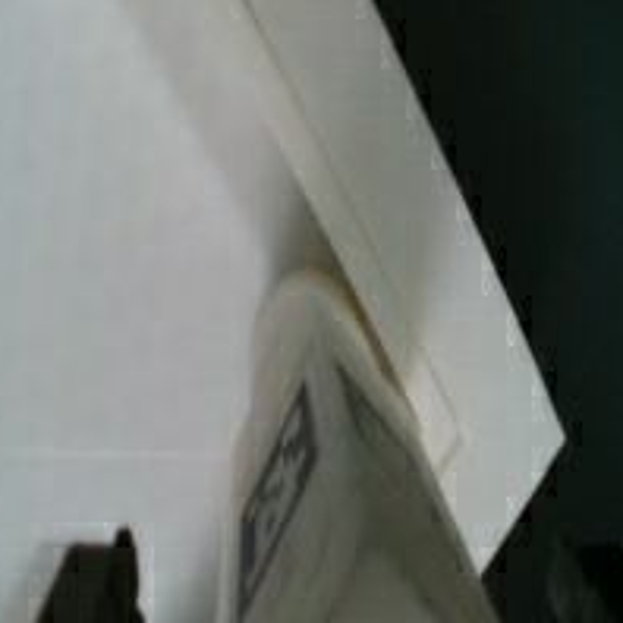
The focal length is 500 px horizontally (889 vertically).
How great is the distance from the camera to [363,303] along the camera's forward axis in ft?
0.386

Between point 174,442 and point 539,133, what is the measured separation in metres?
0.118

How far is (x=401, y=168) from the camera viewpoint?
0.372 feet

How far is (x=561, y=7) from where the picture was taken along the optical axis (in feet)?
0.465

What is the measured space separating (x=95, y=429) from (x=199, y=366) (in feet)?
0.101

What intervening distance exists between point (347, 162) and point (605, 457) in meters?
0.112

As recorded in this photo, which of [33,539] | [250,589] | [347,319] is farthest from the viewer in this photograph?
[33,539]

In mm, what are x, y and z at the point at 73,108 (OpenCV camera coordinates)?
(-61, -29, 129)

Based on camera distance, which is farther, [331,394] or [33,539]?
[33,539]

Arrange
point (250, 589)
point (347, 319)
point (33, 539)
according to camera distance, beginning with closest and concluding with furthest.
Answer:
point (250, 589) → point (347, 319) → point (33, 539)

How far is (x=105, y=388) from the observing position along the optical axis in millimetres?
140

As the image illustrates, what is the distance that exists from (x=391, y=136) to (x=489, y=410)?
1.83 inches

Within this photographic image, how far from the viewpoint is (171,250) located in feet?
0.448

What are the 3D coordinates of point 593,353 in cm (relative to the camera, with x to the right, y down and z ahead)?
(8.9, 0.8, 15.8)

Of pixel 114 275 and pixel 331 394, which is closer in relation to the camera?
pixel 331 394

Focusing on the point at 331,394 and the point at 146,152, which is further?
the point at 146,152

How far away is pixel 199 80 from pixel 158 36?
0.012 m

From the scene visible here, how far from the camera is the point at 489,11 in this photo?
13.9 centimetres

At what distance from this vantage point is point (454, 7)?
138 mm

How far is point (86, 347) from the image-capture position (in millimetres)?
138

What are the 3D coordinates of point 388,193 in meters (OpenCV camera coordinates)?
(0.018, -0.015, 0.114)

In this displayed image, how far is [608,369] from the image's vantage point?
0.159m

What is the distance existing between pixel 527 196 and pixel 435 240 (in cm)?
4.8
